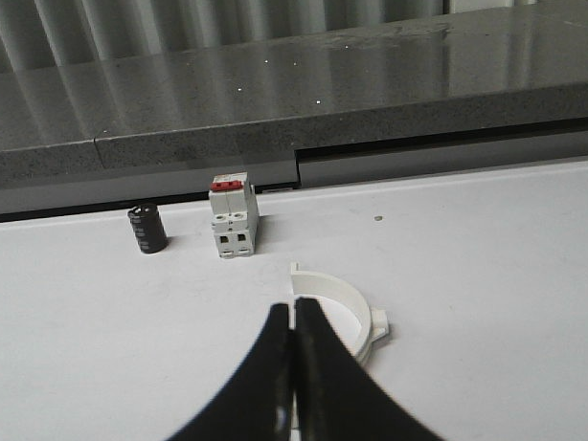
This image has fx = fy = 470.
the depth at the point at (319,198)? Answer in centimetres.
55.7 cm
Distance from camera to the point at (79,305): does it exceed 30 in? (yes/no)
no
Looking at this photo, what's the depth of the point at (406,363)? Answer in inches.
12.9 in
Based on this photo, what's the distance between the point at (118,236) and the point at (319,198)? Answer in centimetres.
23.5 cm
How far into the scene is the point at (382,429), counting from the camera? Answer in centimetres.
6.5 cm
